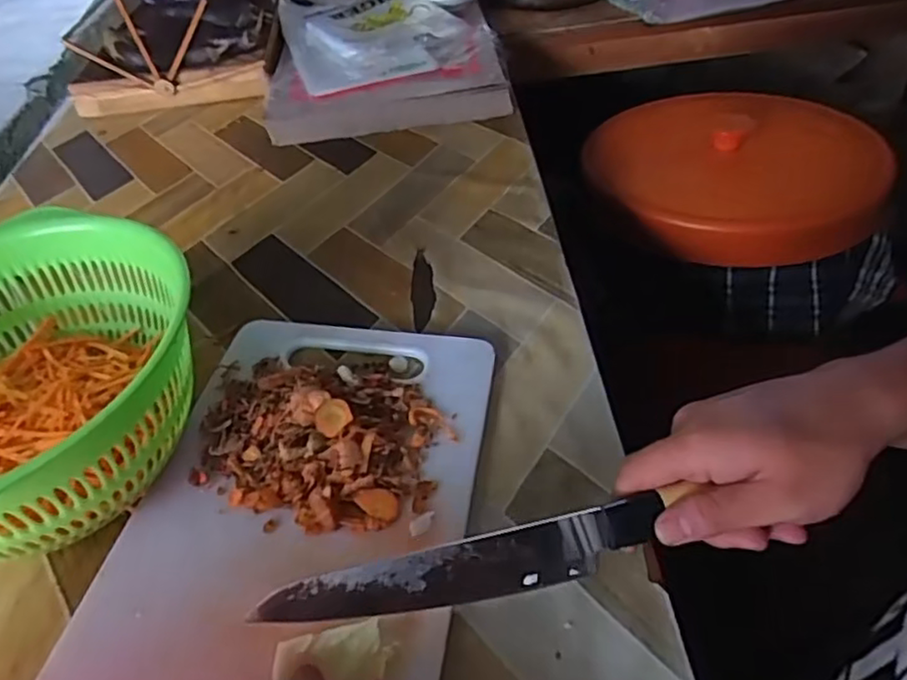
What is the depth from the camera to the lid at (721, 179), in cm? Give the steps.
Edge pixels: (582, 167), (897, 167)
Real span across the view ≈ 36.7 cm
Span in pixels = 897 - 582 = 315 px
Focal length ≈ 650 px
Distance = focal length * real span / span in pixels = 650 * 36.7 / 315 = 75.7 cm
